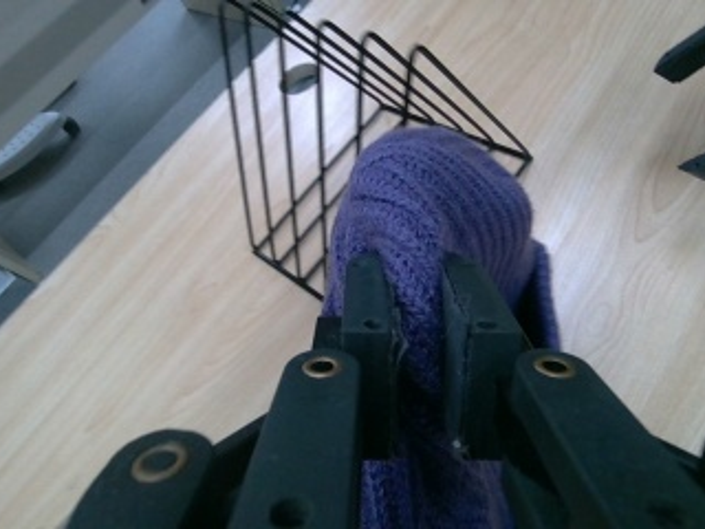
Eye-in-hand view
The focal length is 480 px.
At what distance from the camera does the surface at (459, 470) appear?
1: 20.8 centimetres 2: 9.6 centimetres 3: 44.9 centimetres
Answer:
2
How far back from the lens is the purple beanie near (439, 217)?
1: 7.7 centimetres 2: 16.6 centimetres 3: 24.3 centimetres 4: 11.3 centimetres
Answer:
4
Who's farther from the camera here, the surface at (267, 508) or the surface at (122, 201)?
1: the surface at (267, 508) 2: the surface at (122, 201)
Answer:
2
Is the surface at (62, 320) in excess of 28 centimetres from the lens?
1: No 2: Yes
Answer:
2
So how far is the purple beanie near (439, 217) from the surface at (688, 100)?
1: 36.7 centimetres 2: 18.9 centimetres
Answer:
1
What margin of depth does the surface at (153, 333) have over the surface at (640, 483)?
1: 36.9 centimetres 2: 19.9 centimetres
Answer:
1
